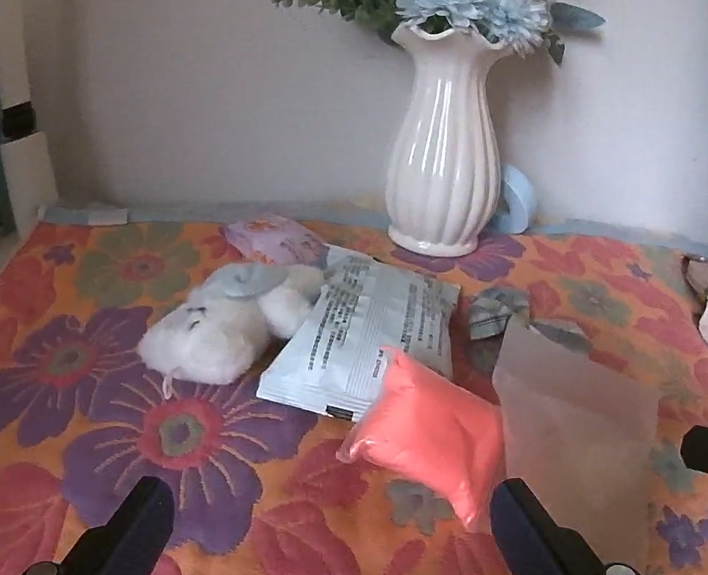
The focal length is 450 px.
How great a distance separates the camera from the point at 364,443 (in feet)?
0.456

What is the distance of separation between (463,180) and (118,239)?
0.258 m

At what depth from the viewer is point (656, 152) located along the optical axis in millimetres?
422

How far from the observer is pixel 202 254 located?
0.308 metres

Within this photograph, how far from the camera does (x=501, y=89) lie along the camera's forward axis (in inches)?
15.25

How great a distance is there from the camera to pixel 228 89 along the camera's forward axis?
0.365 m

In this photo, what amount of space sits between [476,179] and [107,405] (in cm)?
26.6

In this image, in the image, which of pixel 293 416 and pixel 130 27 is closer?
pixel 293 416

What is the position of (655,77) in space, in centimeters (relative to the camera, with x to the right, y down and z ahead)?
(33.8, -25.3, 37.6)

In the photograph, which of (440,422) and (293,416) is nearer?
(440,422)

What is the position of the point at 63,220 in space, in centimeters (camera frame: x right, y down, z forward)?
(-24.0, -6.6, 31.2)

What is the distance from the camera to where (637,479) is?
13.4 centimetres

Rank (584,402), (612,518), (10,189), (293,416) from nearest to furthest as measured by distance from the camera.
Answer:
(612,518)
(584,402)
(293,416)
(10,189)

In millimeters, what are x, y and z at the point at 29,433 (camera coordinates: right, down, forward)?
(-152, 62, 158)

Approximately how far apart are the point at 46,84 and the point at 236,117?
0.661 feet

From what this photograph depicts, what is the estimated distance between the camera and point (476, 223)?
0.315m

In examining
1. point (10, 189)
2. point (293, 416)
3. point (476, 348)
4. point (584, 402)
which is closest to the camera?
point (584, 402)

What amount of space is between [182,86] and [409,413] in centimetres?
35.9

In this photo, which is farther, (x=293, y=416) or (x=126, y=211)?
(x=126, y=211)

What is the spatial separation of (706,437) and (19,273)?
0.408 m

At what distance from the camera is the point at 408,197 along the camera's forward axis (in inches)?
12.11

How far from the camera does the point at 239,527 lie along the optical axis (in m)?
0.136

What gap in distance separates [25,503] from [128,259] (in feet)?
0.662
